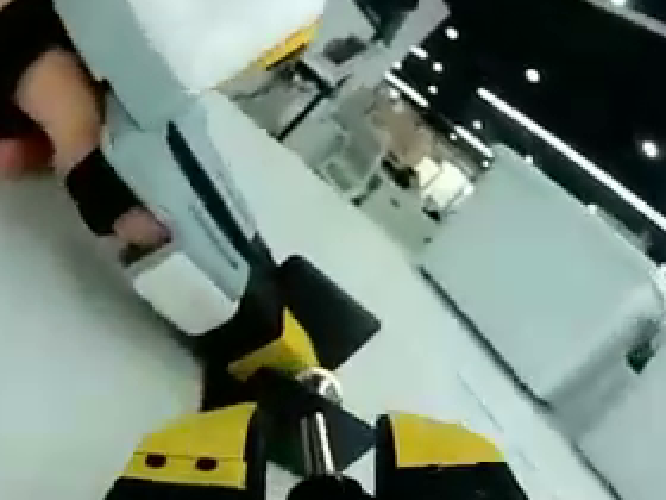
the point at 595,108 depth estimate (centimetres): 407
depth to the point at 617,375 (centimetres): 76
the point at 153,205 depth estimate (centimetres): 13
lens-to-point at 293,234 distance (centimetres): 43
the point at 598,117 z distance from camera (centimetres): 414
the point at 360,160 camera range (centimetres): 326
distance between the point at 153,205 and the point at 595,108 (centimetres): 482
